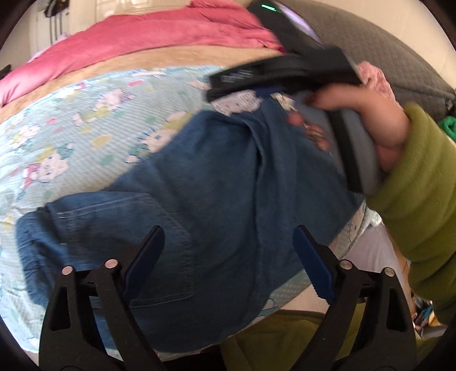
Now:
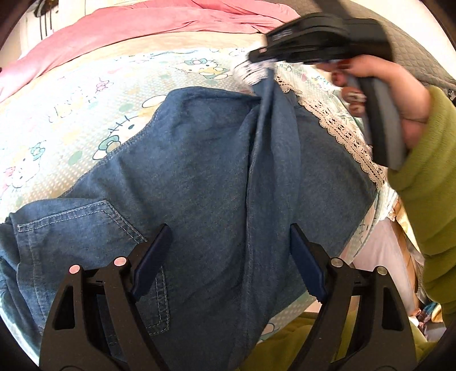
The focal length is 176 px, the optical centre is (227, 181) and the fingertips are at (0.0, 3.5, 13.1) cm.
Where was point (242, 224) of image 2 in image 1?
[252, 217]
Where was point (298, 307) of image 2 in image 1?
[294, 287]
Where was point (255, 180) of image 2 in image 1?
[261, 185]
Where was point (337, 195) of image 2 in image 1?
[326, 198]
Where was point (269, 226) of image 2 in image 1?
[274, 222]
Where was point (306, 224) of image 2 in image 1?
[301, 221]
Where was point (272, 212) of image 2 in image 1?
[275, 211]
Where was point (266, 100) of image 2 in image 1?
[266, 123]
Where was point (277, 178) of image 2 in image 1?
[279, 187]
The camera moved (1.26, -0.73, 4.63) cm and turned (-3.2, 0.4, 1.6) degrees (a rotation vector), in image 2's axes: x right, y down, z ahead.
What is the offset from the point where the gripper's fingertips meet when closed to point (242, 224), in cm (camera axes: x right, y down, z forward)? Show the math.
Match in image 1: (252, 217)
Lens distortion: small
Without the rotation = (252, 217) rotated by (3.2, -0.4, -1.6) degrees = (251, 206)
Parallax in y = 206 - 224 = -18 px
Pixels from centre = 206 - 181 = 25 px
Depth = (focal length * move down - pixels from centre * move ahead) / parallax = (176 * (-0.73) - 25 * 4.63) / (-18) = (-128.48 - 115.75) / (-18) = -244.23 / (-18) = 13.6 cm
Right of the camera = (x - centre x) * depth / focal length = (242 - 227) * 13.6 / 176 = 1.2 cm
Down from the camera = (y - centre y) * depth / focal length = (224 - 181) * 13.6 / 176 = 3.3 cm
Offset = (right, down, depth) - fingertips = (1.2, 3.3, 13.6) - (0.0, 3.5, 13.1) = (1.2, -0.2, 0.5) cm
Is that point where the fingertips would close? maybe
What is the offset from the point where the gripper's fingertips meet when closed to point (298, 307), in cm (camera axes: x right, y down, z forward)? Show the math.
Match in image 1: (294, 287)
Lens distortion: too large to triangulate
Estimated depth: about 12.0 cm
Right of the camera: about 6.4 cm
Down from the camera: about 11.4 cm
Offset = (right, down, depth) - fingertips = (6.4, 11.4, 12.0) - (0.0, 3.5, 13.1) = (6.4, 7.9, -1.1) cm
Is that point where the fingertips would close? no
